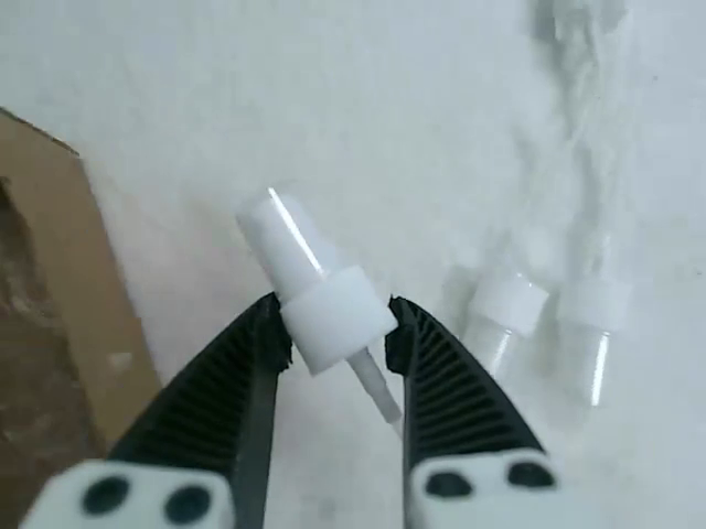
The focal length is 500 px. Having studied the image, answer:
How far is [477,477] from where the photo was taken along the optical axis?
0.255ft

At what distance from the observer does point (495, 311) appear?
7.02 inches

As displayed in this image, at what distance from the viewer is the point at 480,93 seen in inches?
7.75

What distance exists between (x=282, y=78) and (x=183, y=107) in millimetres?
42

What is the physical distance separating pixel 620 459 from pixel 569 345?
1.65 inches

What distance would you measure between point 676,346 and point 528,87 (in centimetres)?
11.1

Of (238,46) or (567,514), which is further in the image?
(238,46)

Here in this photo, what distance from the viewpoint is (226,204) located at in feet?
0.645

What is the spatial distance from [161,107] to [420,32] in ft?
0.359

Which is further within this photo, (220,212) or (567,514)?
(220,212)

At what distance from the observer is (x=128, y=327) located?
0.591ft

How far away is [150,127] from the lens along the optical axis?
20.3cm

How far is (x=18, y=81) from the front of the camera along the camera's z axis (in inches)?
8.22

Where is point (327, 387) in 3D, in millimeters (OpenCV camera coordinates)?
(-14, 47, 190)

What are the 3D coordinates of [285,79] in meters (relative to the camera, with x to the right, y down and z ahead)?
(-0.032, -0.075, 0.202)

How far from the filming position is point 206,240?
19.5 cm
